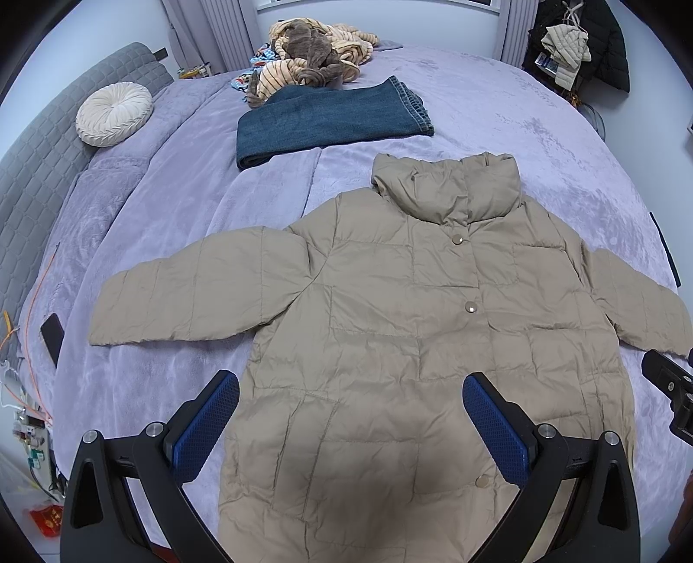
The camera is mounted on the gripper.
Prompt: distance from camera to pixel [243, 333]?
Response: Approx. 12.9 inches

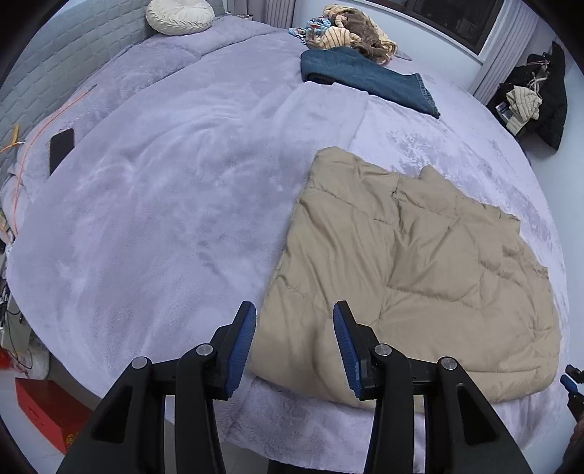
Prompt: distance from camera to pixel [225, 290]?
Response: Approx. 7.9 inches

